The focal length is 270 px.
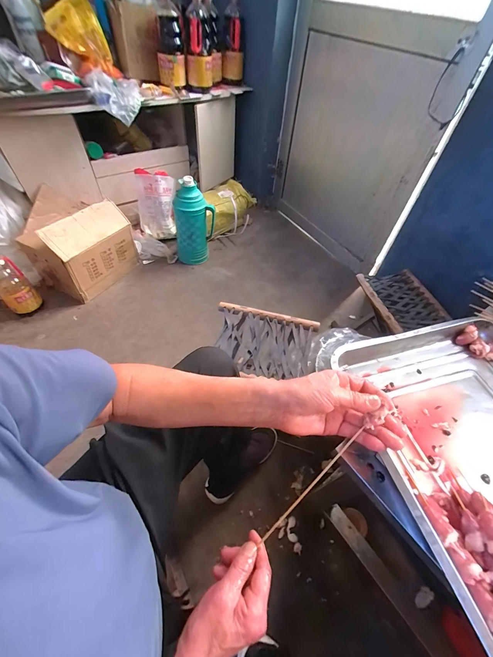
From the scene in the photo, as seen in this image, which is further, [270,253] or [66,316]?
[270,253]

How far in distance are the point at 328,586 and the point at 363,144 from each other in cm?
147.4

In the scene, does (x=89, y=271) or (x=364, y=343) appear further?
(x=89, y=271)

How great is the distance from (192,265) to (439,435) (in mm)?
1190

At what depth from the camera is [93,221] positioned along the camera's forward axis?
108.7cm

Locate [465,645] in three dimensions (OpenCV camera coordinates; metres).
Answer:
(0.477, 0.693, 0.600)

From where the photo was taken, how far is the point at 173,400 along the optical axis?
343mm

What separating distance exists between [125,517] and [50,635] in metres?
0.139

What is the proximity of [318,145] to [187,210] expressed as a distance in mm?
671

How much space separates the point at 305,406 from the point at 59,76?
1298 millimetres

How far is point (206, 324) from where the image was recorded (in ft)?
3.668

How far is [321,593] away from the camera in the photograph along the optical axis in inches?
25.55

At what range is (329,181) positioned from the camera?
1.300 metres

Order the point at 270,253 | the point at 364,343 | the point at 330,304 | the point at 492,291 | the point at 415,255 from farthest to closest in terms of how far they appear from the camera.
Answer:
the point at 270,253
the point at 330,304
the point at 415,255
the point at 492,291
the point at 364,343

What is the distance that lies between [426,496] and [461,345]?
11.06 inches

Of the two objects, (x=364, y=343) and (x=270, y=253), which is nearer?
(x=364, y=343)

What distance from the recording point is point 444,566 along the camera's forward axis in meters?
0.278

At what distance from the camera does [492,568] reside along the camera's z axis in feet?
0.906

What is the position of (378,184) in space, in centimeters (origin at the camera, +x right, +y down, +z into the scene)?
(54.3, -59.3, 113.2)

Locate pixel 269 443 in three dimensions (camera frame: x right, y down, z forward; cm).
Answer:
(6.8, 34.0, 81.1)

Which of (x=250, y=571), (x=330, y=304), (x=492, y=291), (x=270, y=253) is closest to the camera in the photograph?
(x=250, y=571)

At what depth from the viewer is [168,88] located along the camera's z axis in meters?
1.074

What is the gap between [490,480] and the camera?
0.360 m
